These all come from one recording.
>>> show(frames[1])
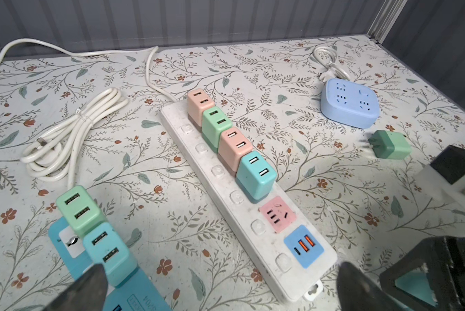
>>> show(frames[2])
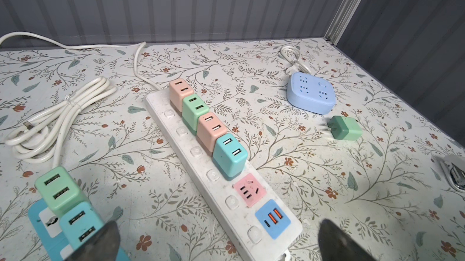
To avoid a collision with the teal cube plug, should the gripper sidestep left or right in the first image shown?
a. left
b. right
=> a
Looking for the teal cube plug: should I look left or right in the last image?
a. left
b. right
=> b
